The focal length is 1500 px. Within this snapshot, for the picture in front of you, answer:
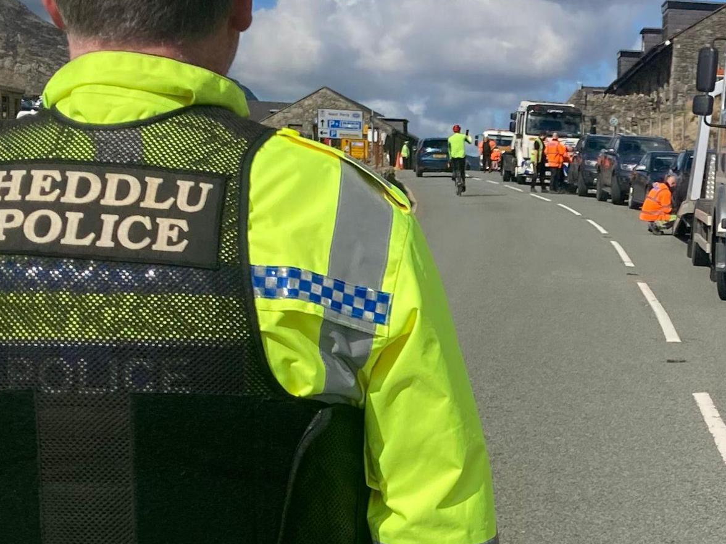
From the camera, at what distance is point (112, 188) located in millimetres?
1766

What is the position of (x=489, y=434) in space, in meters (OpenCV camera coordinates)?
(0.76, 0.99, 9.18)

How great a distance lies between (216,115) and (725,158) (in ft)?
51.9

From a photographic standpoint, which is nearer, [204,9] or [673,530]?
[204,9]

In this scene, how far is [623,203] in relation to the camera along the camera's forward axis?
128ft

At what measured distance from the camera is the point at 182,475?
175 cm

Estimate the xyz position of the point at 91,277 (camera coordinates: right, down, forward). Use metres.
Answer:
(-0.29, 0.01, 1.74)

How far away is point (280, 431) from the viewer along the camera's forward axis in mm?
1734

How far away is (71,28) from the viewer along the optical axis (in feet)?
6.26

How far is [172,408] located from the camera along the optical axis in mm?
1729

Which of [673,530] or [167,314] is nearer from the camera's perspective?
[167,314]

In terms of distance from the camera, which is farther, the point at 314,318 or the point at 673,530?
the point at 673,530

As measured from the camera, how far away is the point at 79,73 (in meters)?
1.87

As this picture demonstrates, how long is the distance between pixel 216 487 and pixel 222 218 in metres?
0.30

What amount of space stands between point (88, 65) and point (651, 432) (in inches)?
307

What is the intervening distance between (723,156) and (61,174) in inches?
634

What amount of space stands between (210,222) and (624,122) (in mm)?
77537

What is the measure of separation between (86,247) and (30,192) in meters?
0.09

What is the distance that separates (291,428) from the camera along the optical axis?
68.3 inches

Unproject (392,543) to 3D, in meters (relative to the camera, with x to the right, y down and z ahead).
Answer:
(0.03, 0.32, 1.77)

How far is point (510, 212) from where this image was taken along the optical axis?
3211 centimetres
